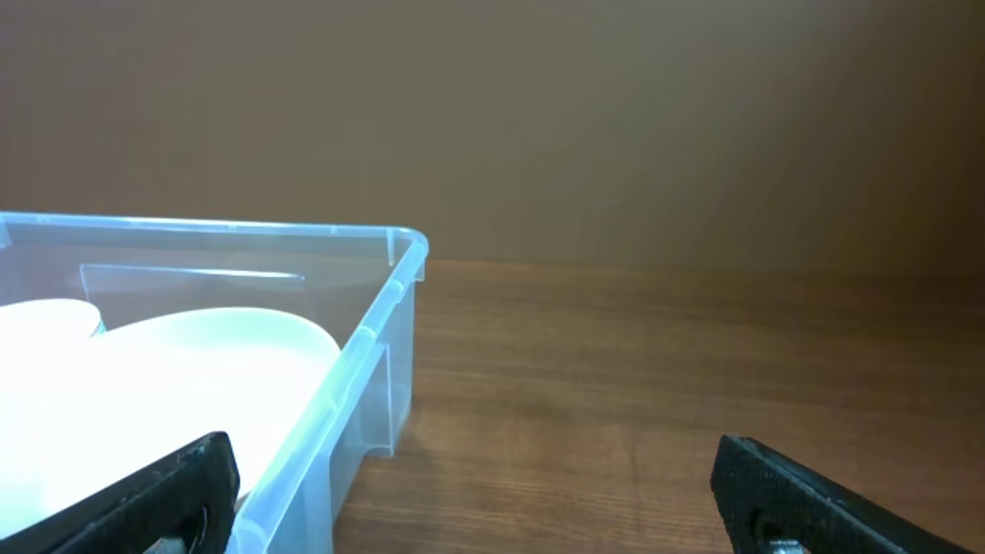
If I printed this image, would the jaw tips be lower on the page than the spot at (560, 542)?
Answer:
no
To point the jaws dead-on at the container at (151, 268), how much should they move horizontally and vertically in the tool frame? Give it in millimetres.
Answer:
left: 264, down: 84
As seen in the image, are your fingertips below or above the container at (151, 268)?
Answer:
below
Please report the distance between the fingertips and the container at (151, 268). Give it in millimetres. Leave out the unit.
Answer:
393
